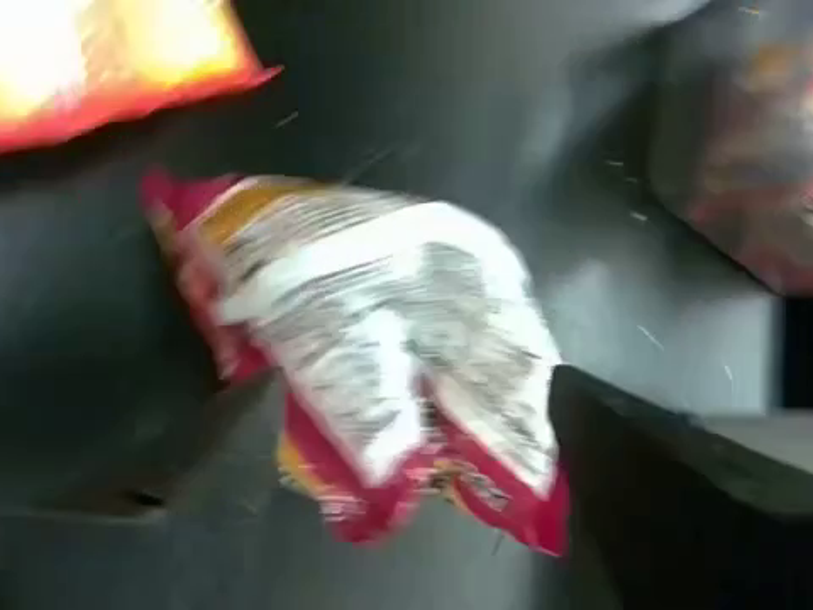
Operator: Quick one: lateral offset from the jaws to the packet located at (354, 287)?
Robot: About 15mm left, I think.
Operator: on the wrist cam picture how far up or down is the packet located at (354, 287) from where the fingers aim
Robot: Should be 13mm up.
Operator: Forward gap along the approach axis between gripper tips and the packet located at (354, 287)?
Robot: 27mm along the approach axis.
